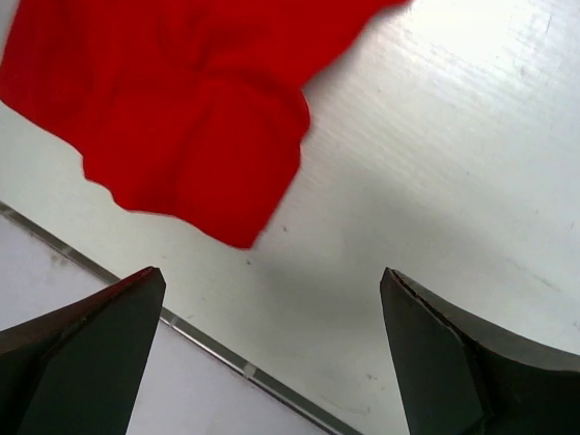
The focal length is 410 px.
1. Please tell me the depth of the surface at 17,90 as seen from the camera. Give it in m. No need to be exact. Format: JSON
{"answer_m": 0.26}
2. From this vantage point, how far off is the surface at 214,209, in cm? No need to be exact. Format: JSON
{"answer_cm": 24}
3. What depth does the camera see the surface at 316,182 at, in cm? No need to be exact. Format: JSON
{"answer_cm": 24}
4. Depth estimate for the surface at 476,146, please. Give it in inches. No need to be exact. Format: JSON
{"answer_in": 8}
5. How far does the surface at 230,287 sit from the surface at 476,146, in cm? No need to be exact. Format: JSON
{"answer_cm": 17}
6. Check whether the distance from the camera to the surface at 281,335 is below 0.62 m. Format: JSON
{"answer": true}
